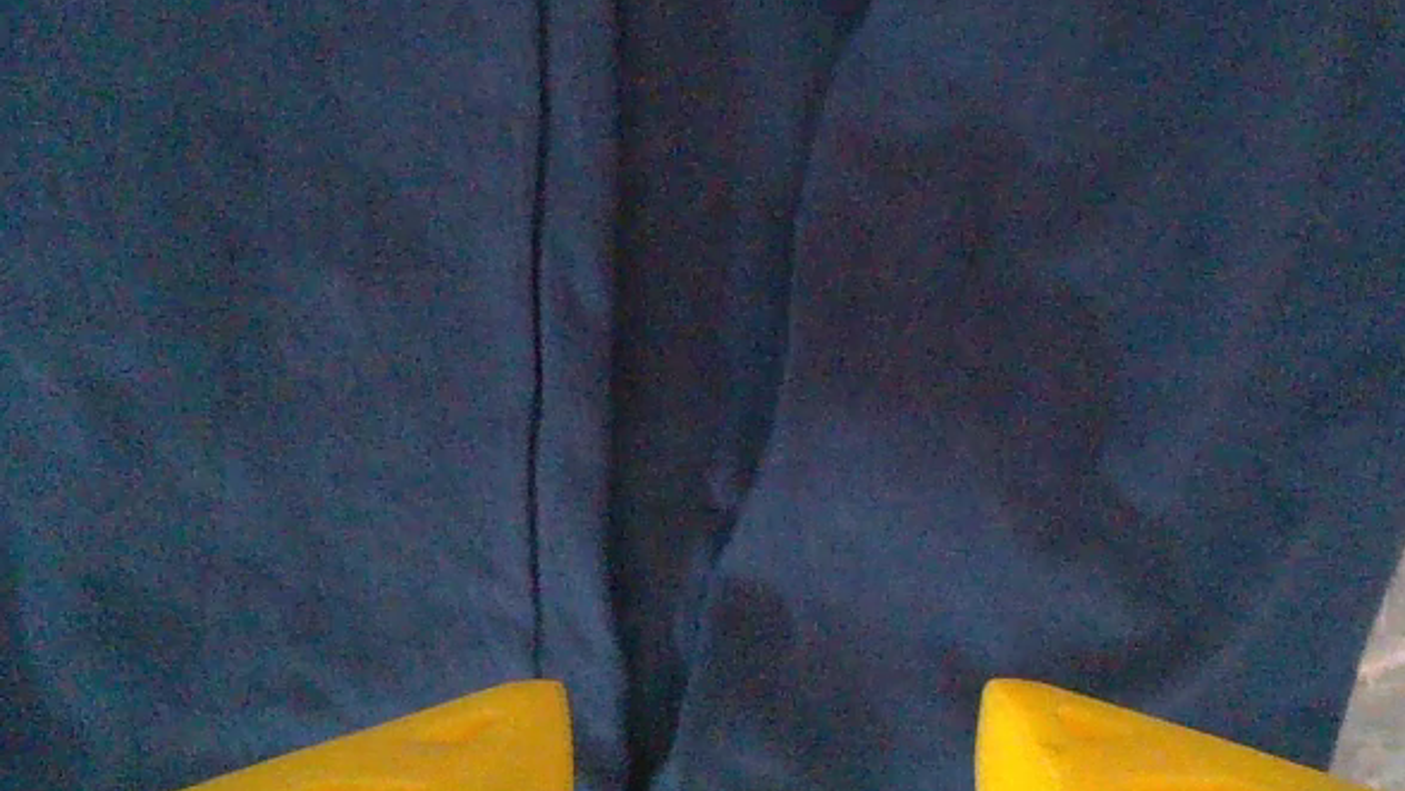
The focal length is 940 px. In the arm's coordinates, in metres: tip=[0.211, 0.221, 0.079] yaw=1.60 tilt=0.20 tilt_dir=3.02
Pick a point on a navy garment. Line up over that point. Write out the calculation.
Navy garment: pixel (782, 276)
Spot straight below the gripper: (765, 491)
Gap right in the picture ≈ 0.003 m
Gap up in the picture ≈ 0.036 m
Picture right, in the arm's axes = (cos(yaw), sin(yaw)) = (cos(1.60), sin(1.60)) = (-0.029, 1.000)
Picture up, in the arm's axes = (-sin(yaw), cos(yaw)) = (-1.000, -0.029)
Move = gap right * picture right + gap up * picture up = 0.003 * (-0.029, 1.000) + 0.036 * (-1.000, -0.029) = (-0.036, 0.002) m
Target = tip + move = (0.211, 0.221) + (-0.036, 0.002) = (0.175, 0.223) m
Length of the move = sqrt((-0.036)^2 + 0.002^2) = 0.036 m
Lined up already (within 0.02 m)? 0.036 >= 0.02, so no
